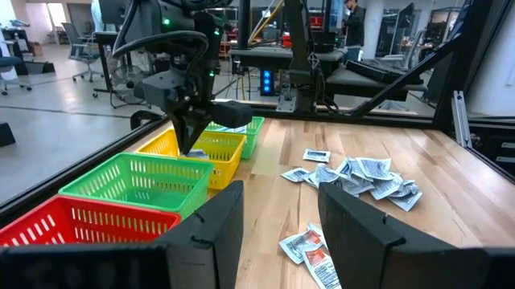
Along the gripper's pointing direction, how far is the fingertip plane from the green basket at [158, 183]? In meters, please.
0.253 meters
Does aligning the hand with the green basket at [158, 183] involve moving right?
no
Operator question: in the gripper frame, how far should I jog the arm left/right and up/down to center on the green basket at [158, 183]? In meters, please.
left by 0.165 meters, then down by 0.131 meters
